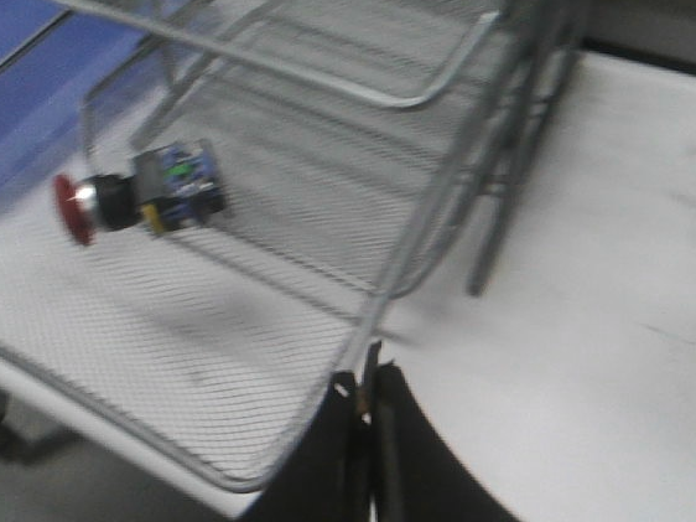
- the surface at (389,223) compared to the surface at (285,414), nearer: surface at (285,414)
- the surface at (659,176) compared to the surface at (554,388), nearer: surface at (554,388)
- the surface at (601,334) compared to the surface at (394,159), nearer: surface at (601,334)
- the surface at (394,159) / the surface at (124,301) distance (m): 0.217
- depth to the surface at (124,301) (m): 0.395
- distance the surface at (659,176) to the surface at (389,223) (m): 0.207
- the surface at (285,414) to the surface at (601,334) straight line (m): 0.197
